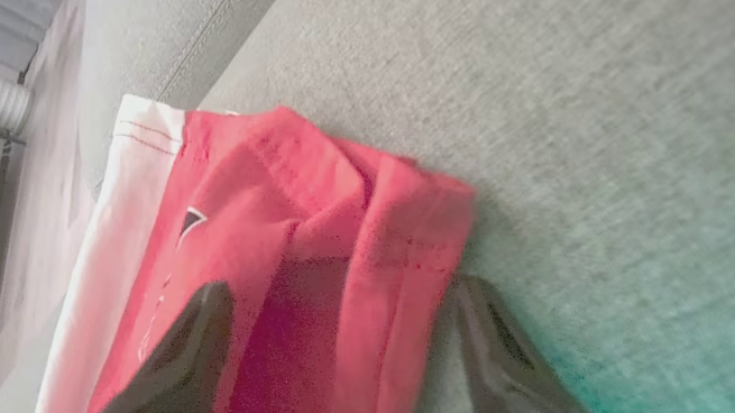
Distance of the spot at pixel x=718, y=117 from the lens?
About 83 millimeters.
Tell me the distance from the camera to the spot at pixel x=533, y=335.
About 91 millimeters.
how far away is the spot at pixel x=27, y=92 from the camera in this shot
About 3050 millimeters.
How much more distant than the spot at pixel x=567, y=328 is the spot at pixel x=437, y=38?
About 47 millimeters.
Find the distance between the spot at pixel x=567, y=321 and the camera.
About 88 millimeters.
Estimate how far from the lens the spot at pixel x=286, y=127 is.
About 136 millimeters.
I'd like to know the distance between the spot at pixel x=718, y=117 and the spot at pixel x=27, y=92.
About 3614 millimeters.
